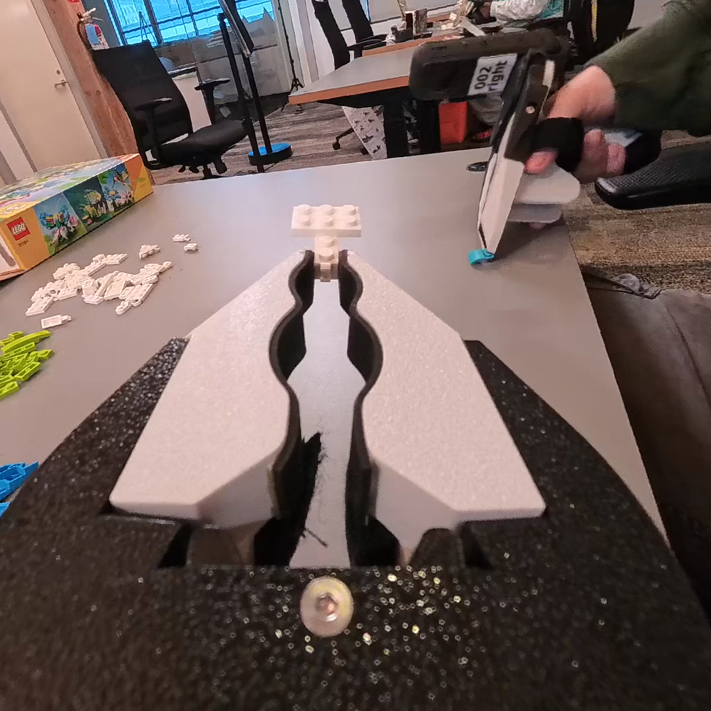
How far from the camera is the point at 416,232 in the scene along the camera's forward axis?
381 millimetres

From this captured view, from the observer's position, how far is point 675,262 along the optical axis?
4.897 feet

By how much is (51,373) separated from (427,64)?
0.36 meters

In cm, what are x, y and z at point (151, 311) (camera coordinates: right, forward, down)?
(-16.6, 34.5, -3.8)

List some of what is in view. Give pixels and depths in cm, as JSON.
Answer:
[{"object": "small white assembly", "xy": [326, 226], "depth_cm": 14.6}, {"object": "grey table", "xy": [422, 285], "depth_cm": 31.3}, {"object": "open set box", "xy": [23, 223], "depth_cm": 44.9}]

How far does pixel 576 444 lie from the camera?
7.9cm

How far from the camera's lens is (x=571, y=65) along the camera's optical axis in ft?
8.23

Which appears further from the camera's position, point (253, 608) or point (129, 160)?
point (129, 160)

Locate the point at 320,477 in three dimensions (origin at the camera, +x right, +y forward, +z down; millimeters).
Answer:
(-17, 203, 51)

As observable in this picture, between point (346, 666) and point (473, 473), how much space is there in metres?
0.03

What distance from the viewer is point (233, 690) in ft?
0.16

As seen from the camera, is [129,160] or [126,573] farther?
[129,160]

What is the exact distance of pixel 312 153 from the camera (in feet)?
11.21

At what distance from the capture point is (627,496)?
0.07 m

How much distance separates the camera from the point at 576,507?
7.0 cm

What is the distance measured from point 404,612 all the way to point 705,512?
1.088ft

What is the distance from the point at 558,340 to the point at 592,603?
208 mm
